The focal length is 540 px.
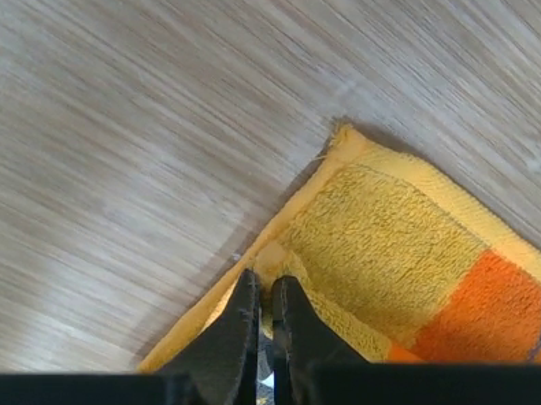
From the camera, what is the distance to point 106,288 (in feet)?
0.581

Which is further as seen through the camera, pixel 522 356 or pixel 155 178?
pixel 522 356

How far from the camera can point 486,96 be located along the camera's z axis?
0.150 meters

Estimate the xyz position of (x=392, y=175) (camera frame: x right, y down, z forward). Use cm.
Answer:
(3.6, -0.8, 16.0)

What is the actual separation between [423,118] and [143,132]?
0.079 meters

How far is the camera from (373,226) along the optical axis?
0.554ft

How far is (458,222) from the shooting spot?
170 mm

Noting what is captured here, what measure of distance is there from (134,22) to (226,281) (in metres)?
0.084

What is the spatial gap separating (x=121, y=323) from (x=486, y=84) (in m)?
0.139

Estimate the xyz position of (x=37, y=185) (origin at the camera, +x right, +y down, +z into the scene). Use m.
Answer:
(-0.067, -0.005, 0.156)

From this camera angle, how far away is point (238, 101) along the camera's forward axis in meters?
0.147

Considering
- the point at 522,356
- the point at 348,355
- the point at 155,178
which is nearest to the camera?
the point at 348,355

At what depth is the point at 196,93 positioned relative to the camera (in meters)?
0.145

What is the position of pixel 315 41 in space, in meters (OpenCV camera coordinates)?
(0.012, -0.041, 0.140)

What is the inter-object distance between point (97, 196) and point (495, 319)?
0.143 meters

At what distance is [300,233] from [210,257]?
30 millimetres

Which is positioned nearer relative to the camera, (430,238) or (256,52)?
(256,52)

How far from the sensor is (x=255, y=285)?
14.1 cm

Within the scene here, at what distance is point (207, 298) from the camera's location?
18.1cm

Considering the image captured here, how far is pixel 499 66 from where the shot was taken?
0.146 m

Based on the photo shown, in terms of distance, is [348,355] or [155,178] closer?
[348,355]

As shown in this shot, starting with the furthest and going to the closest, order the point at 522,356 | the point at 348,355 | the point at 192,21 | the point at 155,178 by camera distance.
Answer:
1. the point at 522,356
2. the point at 155,178
3. the point at 192,21
4. the point at 348,355

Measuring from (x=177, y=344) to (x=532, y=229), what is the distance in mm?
127
